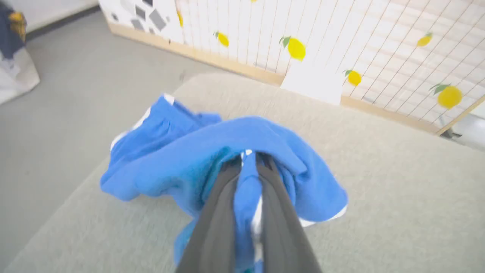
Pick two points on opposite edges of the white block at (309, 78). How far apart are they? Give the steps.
Actual size ~ 22.1 cm
Endpoints: (287, 72), (341, 89)
Size in the image = sqrt((341 - 287)**2 + (89 - 72)**2) = 57 px
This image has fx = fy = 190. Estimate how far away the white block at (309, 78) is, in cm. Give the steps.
Depth = focal length * actual size / size in the image = 190 * 22.1 / 57 = 73.7 cm
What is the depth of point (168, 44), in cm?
101.8
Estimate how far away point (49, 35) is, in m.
1.151
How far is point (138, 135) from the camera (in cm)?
20.9
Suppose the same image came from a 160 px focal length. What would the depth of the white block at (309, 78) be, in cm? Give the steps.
Depth = focal length * actual size / size in the image = 160 * 22.1 / 57 = 62.0 cm
